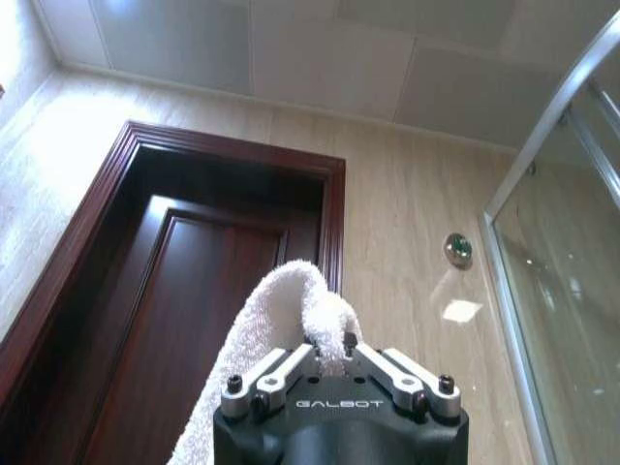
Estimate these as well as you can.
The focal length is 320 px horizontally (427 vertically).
I need to know: is the point at (x=345, y=81) nearer the camera than the point at (x=557, y=400) is?
Answer: no
I need to know: is the point at (x=101, y=115) nearer the camera than the point at (x=388, y=289) is?
Answer: no
I need to know: is the point at (x=61, y=271) nearer the camera than the point at (x=396, y=217) is?
Answer: yes
Estimate the camera's range to the point at (x=83, y=153).
Answer: The depth is 106 centimetres.
How far off is the point at (x=101, y=115) from the point at (x=388, y=289)?
Answer: I get 114 centimetres.
The point at (x=345, y=81) is how far from the point at (x=396, y=217)?
Answer: Somewhere around 45 centimetres.
